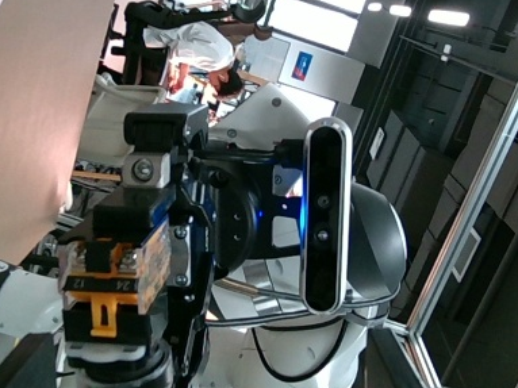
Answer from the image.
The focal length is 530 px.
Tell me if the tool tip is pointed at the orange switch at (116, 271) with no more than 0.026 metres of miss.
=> No.
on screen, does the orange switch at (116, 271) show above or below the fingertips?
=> Above.
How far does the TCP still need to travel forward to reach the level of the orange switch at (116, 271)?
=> 1.6 centimetres.
